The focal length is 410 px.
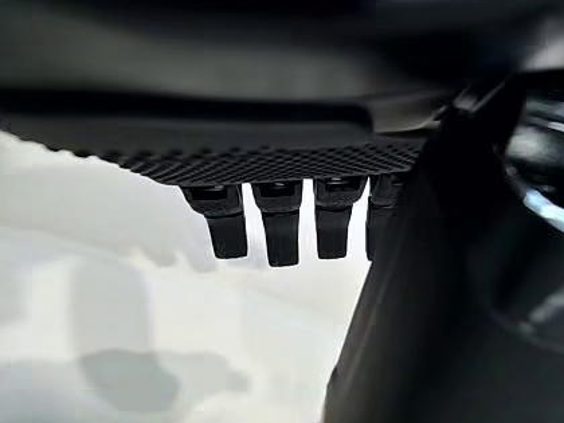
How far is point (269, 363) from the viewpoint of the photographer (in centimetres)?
26.0

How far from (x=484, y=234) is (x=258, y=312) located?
0.737ft

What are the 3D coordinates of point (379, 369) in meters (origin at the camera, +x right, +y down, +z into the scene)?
(0.017, 0.028, 0.071)

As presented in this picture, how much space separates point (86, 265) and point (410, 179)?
0.198 m

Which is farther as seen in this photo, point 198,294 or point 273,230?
point 198,294

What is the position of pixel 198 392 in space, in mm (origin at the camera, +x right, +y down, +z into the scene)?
(-47, 103, 234)

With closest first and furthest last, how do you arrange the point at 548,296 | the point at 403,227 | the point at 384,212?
the point at 548,296
the point at 403,227
the point at 384,212

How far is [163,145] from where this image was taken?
7.4cm

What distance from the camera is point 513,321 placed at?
4.9 centimetres

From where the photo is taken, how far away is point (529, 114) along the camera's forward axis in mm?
51

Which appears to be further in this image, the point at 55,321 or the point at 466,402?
the point at 55,321

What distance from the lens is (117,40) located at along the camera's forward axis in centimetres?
5.2

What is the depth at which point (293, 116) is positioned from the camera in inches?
2.52

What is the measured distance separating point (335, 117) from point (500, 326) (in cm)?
3.8

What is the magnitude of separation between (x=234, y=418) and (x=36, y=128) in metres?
0.221

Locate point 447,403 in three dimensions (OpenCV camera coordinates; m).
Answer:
(0.025, 0.028, 0.059)

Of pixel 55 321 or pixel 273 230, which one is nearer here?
pixel 273 230

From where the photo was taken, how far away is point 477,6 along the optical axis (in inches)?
1.81

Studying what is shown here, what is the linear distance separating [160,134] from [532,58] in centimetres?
5.7

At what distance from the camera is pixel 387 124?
0.219 feet

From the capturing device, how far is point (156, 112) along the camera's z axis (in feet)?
0.209

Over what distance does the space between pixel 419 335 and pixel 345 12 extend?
0.153 ft

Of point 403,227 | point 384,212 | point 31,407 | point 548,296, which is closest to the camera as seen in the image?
point 548,296
